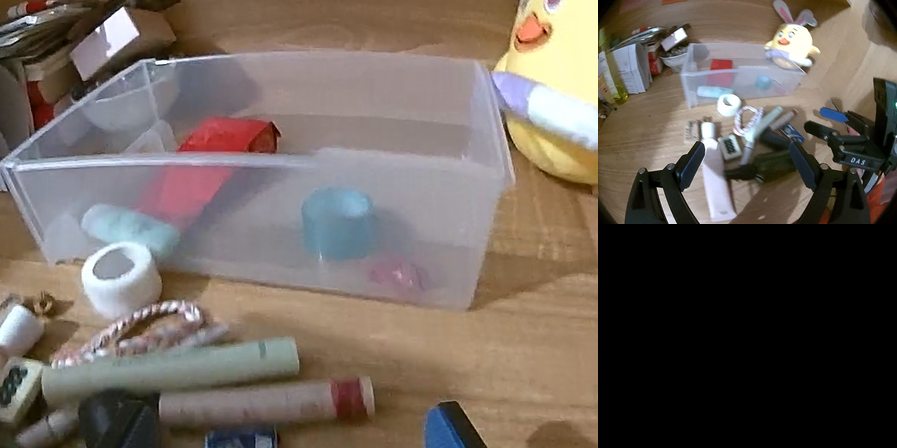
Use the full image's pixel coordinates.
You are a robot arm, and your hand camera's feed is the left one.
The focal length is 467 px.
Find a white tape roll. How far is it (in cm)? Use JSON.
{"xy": [121, 278], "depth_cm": 21.7}
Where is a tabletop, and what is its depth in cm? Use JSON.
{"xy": [560, 365], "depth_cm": 18.0}
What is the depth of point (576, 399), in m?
0.17
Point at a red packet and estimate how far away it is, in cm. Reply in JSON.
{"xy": [209, 176], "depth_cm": 19.4}
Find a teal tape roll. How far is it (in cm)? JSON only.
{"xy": [338, 222], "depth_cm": 19.3}
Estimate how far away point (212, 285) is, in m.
0.24
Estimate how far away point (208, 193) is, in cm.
20.2
